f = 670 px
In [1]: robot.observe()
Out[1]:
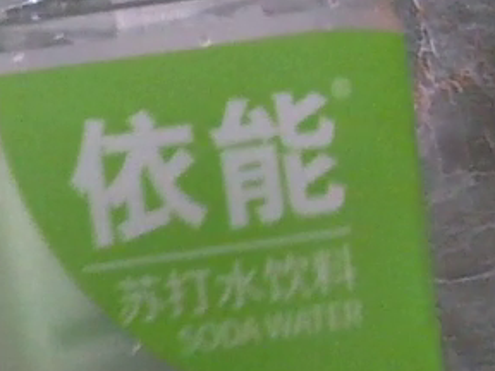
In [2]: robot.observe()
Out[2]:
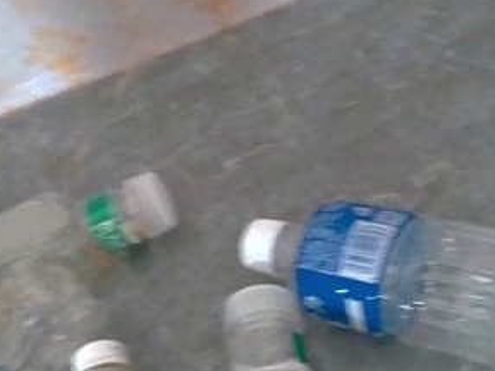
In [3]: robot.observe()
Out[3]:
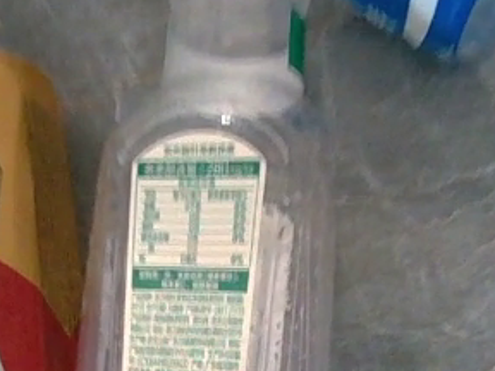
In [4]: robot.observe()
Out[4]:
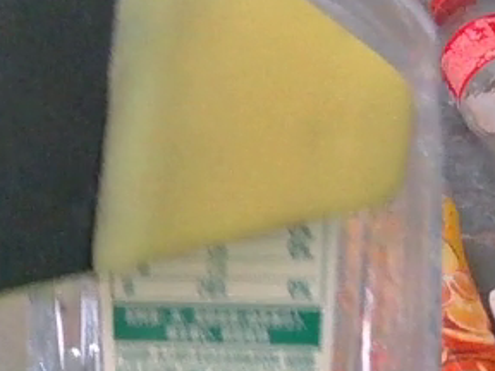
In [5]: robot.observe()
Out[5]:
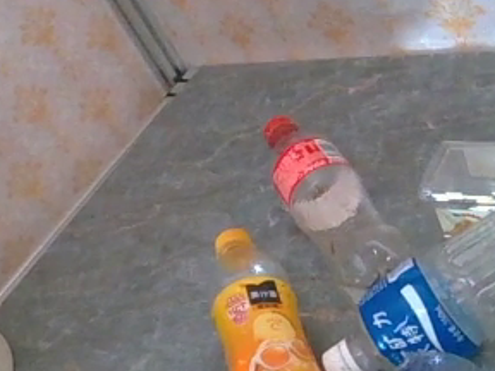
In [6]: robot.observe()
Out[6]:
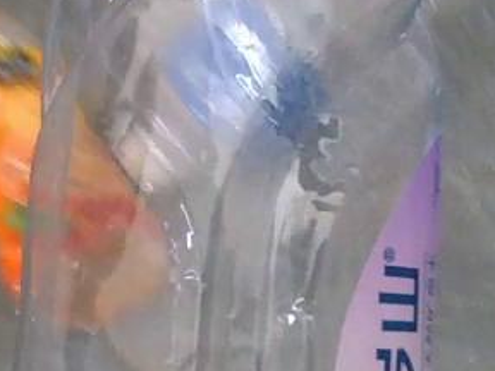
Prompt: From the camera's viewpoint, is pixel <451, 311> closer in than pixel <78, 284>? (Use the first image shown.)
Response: no

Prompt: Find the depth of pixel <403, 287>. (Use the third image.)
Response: The depth is 19.8 centimetres.

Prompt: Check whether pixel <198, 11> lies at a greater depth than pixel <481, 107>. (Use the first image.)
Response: no

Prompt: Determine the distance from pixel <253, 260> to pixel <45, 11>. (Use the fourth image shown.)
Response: It's about 3.7 centimetres.

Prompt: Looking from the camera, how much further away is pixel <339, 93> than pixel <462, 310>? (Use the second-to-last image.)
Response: Just about 31.4 centimetres.

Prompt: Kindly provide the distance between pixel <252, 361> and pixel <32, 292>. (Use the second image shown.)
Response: Around 13.2 centimetres.

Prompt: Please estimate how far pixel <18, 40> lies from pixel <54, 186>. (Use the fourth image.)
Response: Just about 1.4 centimetres.

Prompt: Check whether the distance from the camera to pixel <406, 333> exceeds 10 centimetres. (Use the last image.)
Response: no

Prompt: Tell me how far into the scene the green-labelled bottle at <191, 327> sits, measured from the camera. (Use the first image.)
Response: 6.5 centimetres.

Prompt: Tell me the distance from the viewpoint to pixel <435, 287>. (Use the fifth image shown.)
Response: It's about 39.3 centimetres away.

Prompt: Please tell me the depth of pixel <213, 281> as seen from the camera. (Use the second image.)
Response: Roughly 42.0 centimetres.

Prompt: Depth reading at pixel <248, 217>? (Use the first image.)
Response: Depth: 6.6 centimetres.

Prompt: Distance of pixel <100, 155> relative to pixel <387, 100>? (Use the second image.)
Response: ~22.5 centimetres

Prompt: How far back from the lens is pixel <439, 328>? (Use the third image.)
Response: Pixel <439, 328> sits about 19.3 centimetres away.

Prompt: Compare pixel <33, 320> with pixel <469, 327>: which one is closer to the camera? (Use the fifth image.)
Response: Pixel <469, 327>.

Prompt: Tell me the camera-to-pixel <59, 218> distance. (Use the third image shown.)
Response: Pixel <59, 218> sits about 18.6 centimetres away.

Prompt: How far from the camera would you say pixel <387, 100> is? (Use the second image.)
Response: Depth: 46.1 centimetres.

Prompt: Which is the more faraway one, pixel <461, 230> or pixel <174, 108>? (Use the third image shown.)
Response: Pixel <461, 230> sits farther back.

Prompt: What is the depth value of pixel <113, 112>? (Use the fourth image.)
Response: 6.4 centimetres or so.

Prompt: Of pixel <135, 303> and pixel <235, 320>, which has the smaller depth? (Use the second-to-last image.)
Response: Pixel <235, 320> is nearer.

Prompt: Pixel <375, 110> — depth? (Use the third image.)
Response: Roughly 21.3 centimetres.

